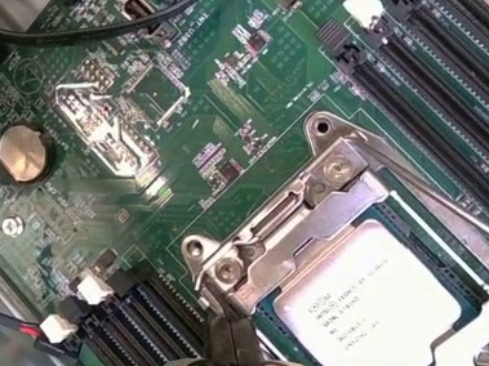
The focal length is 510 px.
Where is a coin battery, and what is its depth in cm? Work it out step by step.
Location: (23, 154)
Edges: (6, 128), (42, 176)
Size in pixels = sqrt((42 - 6)^2 + (176 - 128)^2) = 60 px
True size: about 2.1 cm
Distance from the camera = focal length * true size / size in pixels = 510 * 2.1 / 60 = 17.9 cm
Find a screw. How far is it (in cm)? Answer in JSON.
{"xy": [225, 268], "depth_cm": 16.2}
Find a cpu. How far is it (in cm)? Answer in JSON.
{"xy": [377, 302], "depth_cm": 14.8}
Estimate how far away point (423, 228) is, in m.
0.145
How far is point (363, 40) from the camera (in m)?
0.141
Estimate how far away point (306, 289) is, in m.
0.154
